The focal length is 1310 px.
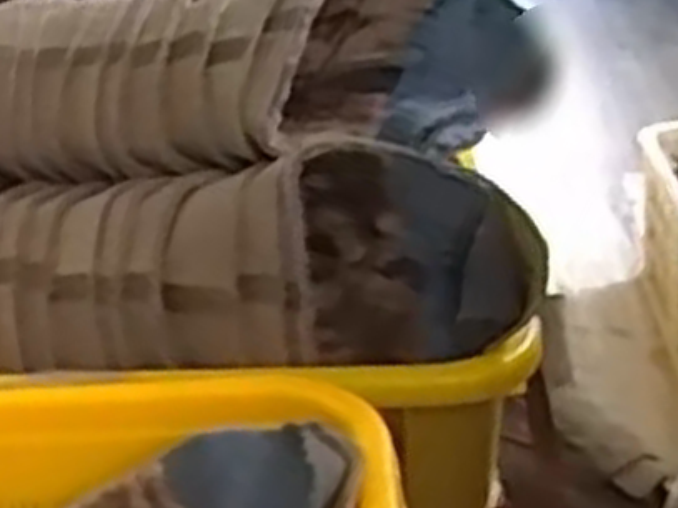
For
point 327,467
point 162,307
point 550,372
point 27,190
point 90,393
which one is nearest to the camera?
point 327,467

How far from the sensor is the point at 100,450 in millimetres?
850

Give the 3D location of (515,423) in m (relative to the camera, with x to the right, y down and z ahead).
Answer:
(0.162, 0.159, 1.323)

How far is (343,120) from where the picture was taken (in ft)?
3.191

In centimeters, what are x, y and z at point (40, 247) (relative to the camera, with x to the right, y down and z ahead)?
(-22.9, -0.3, 100.1)

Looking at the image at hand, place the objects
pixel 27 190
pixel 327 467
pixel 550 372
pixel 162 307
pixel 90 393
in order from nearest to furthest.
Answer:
pixel 327 467, pixel 90 393, pixel 162 307, pixel 27 190, pixel 550 372

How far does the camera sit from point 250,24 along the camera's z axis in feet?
3.192

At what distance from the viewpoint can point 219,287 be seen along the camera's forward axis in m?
0.916

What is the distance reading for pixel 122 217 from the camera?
3.167ft

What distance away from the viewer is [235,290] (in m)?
0.914

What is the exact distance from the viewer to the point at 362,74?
0.990m

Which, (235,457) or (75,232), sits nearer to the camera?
(235,457)

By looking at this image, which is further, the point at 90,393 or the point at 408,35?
the point at 408,35

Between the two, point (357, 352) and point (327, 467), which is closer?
point (327, 467)

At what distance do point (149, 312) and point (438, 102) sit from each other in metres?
0.253

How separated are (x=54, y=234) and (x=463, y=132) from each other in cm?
32.5

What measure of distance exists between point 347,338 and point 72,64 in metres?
0.327

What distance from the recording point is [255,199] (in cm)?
91.3

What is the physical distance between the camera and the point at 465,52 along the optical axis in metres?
0.971

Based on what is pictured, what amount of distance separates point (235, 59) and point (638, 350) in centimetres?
95.1

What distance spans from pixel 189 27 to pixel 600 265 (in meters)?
1.064

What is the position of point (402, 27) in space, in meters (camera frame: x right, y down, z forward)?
(0.047, -0.170, 1.001)

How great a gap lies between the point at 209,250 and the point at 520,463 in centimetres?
50.4
